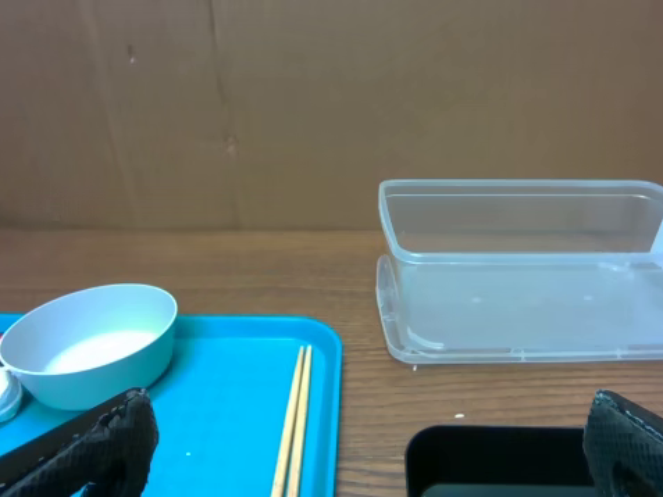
how far in front of the tool tip is the bowl near (86, 347), along the approach
(in centimetres) Return JSON.
=> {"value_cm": 24.2}
Should the jaws be shifted right to match up with the bowl near (86, 347)? Return JSON.
=> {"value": false}
